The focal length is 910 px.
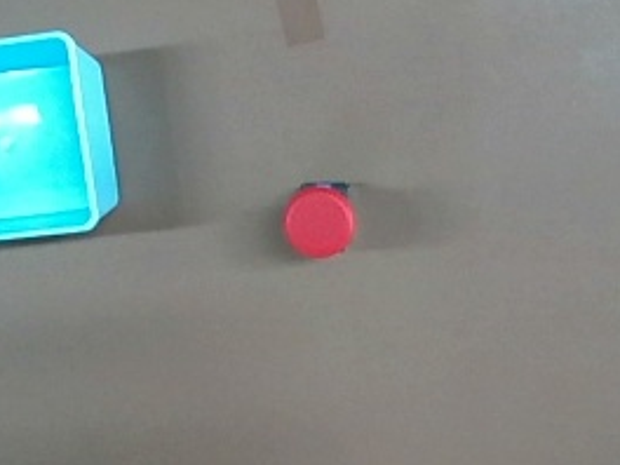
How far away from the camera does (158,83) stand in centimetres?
56.6

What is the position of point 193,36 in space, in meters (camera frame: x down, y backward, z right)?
(-0.120, -0.562, -0.071)

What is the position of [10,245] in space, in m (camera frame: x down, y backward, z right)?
(0.008, -0.581, -0.189)

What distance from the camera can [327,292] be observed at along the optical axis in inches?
22.50

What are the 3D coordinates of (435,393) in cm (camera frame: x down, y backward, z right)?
(10.2, -57.3, 8.0)

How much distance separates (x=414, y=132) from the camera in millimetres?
558

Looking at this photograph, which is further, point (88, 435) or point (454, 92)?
point (88, 435)

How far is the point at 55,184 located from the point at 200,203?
93 mm

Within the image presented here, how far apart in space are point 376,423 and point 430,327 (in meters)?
0.071

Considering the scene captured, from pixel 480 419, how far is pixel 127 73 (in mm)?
308

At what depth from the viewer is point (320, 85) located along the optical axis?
560mm

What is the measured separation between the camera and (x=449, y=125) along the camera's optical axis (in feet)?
1.826

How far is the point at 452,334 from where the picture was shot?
56.9cm

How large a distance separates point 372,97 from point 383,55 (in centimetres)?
2.6

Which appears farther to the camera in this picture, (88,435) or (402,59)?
(88,435)

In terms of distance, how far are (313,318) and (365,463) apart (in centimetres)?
10.0

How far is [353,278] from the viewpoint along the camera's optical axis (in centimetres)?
57.0

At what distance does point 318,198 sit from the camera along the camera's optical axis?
49.4 centimetres

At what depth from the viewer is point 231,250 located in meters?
0.573

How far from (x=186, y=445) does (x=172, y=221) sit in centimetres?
14.4
